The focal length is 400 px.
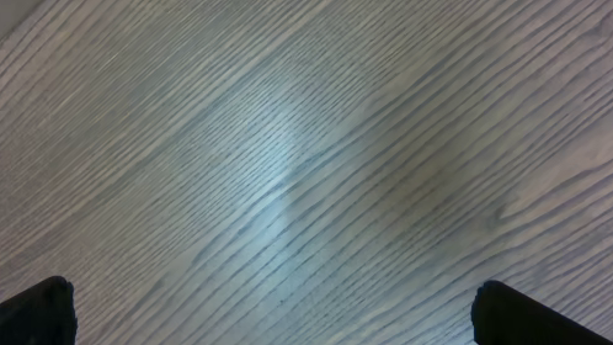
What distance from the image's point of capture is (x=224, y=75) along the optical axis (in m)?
0.32

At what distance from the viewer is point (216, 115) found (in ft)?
1.05

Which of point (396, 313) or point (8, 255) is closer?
point (396, 313)

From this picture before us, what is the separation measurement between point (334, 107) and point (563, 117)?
0.17 meters

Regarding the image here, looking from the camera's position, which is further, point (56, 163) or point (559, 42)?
point (56, 163)

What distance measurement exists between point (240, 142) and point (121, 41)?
13.4cm

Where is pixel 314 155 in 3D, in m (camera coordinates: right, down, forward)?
(0.006, -0.013, 0.316)

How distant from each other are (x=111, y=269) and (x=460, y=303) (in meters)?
0.28

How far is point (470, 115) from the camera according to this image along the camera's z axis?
306 millimetres

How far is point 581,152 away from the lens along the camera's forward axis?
302 mm

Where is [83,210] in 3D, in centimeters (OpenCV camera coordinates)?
(-19.2, 3.2, 33.2)

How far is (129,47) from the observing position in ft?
1.05

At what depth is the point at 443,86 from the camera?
30.6cm

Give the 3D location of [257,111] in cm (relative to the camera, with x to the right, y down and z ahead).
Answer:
(-3.9, -4.9, 31.7)

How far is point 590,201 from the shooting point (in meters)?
0.30

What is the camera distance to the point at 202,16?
0.32m

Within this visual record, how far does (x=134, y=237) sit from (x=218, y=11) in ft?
0.65

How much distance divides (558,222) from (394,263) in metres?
0.12

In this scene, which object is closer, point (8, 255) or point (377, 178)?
point (377, 178)

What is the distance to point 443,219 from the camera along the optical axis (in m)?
0.31

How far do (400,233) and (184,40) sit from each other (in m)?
0.23
